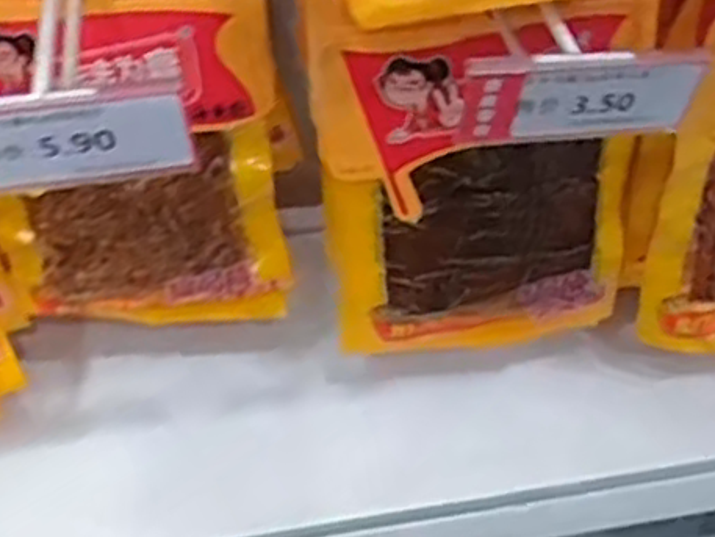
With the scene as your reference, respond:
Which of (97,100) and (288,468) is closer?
(97,100)

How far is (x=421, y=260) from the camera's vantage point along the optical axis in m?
0.591

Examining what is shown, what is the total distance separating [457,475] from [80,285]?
0.272 metres

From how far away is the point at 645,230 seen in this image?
0.611m

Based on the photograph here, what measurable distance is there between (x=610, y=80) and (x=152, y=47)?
24.5 centimetres

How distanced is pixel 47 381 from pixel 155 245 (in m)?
0.166

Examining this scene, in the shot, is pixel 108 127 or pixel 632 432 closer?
pixel 108 127

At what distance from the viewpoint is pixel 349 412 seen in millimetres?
675

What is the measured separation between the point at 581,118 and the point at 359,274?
22.1 cm

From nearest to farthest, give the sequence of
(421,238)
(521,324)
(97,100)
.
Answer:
(97,100)
(421,238)
(521,324)

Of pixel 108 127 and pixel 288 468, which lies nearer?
pixel 108 127

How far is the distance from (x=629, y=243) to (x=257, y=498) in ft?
0.929

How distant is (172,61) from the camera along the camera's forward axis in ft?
1.731

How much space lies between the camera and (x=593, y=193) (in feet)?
1.911

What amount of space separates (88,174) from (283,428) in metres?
0.309

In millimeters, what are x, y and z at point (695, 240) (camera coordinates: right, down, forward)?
(201, -17, 589)

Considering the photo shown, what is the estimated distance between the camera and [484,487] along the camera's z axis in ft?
2.225

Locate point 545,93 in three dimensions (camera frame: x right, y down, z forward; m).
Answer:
(0.074, -0.069, 0.391)

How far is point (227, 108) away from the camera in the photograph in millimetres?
549

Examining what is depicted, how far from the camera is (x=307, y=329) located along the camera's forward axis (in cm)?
73.3

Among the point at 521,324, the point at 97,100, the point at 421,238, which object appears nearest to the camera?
the point at 97,100

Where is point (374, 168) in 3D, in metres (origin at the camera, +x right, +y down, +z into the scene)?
(0.009, -0.053, 0.536)

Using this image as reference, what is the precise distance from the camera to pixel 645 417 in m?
0.690
